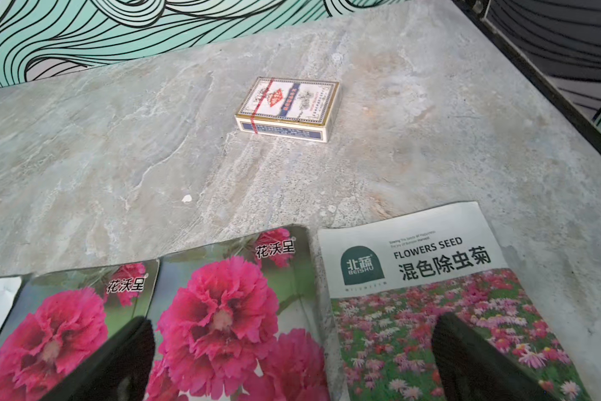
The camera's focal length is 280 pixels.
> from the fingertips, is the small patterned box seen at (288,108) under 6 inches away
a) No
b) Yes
a)
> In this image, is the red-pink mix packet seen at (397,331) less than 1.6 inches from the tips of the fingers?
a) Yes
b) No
b)
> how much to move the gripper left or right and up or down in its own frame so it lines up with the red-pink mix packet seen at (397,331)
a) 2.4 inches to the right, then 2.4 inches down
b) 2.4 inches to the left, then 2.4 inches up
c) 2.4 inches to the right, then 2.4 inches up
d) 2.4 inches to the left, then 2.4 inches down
a)
